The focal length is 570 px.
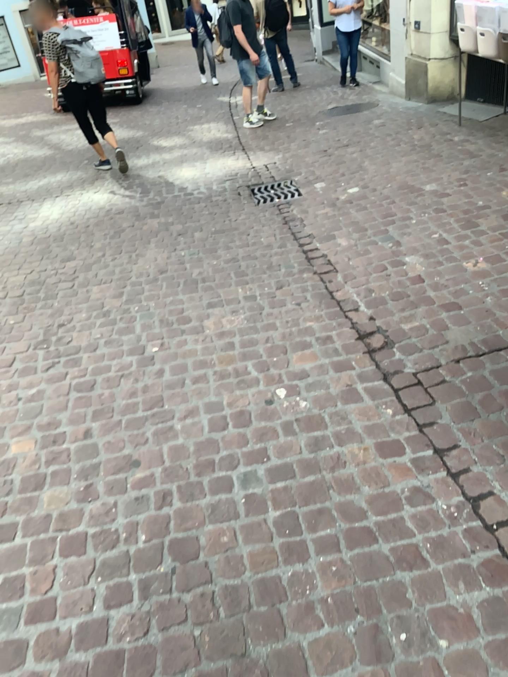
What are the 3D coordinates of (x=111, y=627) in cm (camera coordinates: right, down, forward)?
(-38, 80, 152)

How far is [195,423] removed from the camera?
2205mm

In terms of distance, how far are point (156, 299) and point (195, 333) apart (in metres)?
0.47

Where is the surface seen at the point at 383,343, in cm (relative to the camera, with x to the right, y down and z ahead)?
(58, 6, 250)

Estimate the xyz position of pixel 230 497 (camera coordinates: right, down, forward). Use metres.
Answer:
(-0.07, 0.55, 1.87)

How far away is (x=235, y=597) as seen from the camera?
1.55 meters

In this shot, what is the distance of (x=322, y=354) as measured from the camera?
98.4 inches

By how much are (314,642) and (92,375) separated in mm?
1536

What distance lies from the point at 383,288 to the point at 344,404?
94cm

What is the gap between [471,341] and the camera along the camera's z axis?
239 cm

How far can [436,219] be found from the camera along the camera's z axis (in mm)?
3484

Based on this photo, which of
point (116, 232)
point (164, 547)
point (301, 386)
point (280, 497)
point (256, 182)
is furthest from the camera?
point (256, 182)

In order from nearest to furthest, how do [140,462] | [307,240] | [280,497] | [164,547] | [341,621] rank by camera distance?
[341,621], [164,547], [280,497], [140,462], [307,240]

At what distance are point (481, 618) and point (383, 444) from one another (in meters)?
0.66

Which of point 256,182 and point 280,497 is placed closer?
point 280,497

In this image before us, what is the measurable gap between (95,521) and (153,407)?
57 cm

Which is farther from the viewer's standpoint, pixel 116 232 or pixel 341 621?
pixel 116 232

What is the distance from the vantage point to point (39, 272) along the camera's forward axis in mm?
3619

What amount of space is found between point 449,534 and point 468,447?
0.37 meters

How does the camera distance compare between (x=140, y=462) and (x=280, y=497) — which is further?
(x=140, y=462)

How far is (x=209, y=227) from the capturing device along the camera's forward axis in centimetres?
396

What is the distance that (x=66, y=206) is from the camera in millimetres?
4801

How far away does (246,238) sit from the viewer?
147 inches
